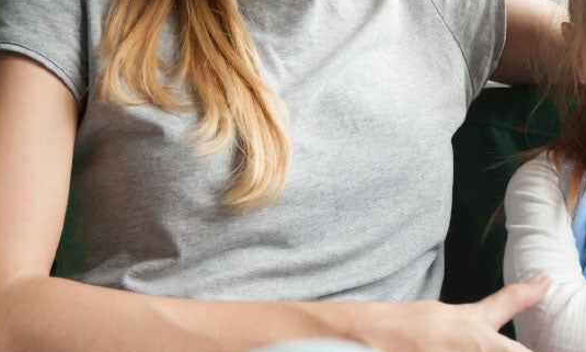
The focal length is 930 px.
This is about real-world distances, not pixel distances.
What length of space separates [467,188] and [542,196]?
277mm

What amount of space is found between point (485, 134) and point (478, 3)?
201 mm

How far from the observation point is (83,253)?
0.98 meters

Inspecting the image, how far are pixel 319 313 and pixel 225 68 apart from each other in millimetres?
291

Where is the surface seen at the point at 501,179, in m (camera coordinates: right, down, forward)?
(0.28, 0.00, 1.24)

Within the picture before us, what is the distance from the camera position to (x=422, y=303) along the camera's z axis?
0.80 metres

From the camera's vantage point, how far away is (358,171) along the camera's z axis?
1.00 meters

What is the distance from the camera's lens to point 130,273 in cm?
94

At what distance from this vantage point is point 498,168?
124 cm

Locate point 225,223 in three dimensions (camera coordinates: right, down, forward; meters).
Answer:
(-0.07, 0.05, 0.94)

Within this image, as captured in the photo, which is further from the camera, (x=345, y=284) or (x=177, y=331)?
(x=345, y=284)

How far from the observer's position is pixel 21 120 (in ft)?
2.88

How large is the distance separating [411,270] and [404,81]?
0.71 ft

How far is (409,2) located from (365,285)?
14.0 inches

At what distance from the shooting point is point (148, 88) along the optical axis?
3.07 feet

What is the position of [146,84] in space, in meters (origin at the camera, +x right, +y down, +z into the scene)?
(-0.14, -0.09, 0.94)

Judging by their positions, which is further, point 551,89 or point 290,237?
point 551,89

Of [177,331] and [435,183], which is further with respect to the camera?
[435,183]

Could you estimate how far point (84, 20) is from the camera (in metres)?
0.96

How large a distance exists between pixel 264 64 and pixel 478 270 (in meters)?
0.43

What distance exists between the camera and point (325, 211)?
0.99 m

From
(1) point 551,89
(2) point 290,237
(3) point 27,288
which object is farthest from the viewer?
(1) point 551,89

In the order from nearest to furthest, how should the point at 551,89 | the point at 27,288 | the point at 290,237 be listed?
the point at 27,288 → the point at 290,237 → the point at 551,89
